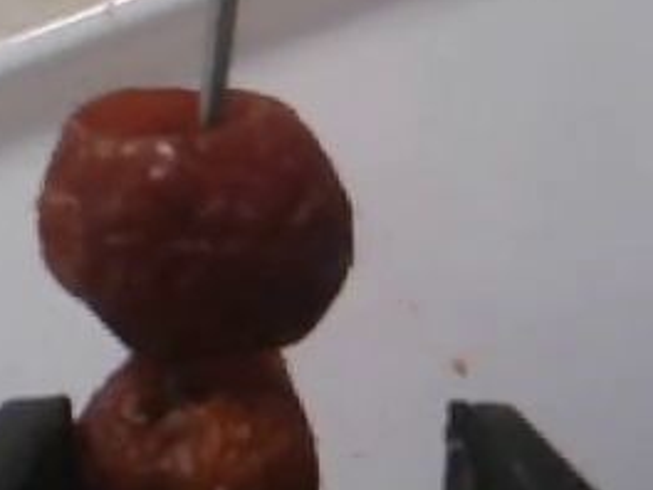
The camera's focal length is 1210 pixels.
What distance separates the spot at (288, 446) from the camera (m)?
around 0.111 m
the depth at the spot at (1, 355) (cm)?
around 24.7 cm
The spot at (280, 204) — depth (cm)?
around 10.4 cm
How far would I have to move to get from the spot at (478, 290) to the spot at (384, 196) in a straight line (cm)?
around 2.6 cm
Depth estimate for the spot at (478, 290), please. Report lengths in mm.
around 242 mm
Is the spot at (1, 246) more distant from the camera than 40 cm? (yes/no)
no
